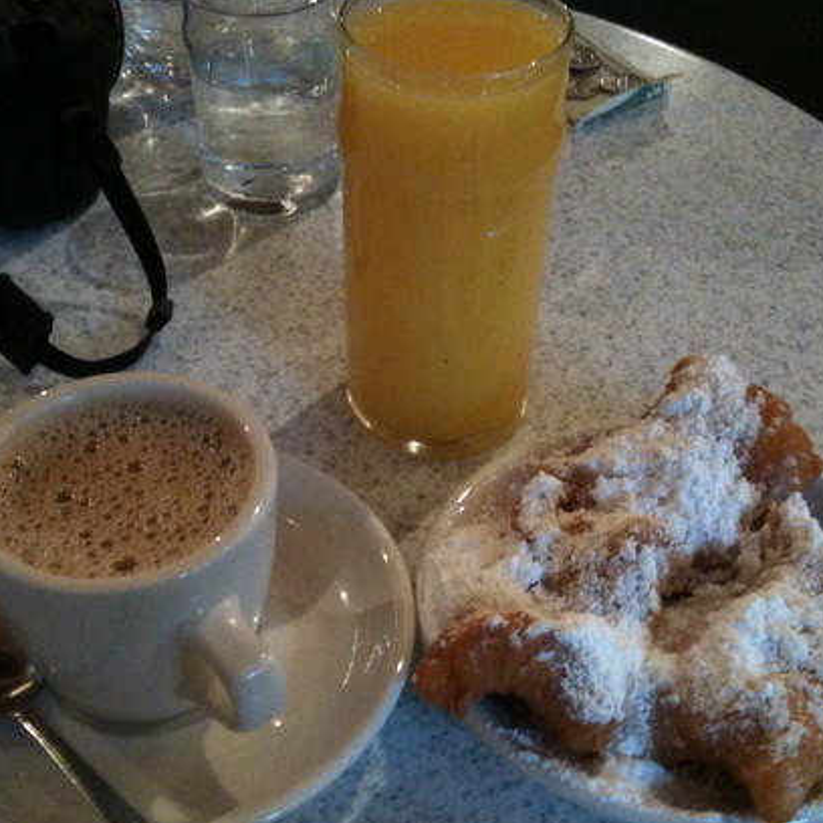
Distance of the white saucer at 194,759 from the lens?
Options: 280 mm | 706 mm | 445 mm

445 mm

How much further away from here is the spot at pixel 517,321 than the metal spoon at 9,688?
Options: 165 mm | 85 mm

85 mm

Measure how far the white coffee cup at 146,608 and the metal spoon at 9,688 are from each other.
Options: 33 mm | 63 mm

63 mm

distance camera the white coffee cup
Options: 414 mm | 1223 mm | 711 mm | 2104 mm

414 mm

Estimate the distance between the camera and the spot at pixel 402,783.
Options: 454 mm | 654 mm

454 mm

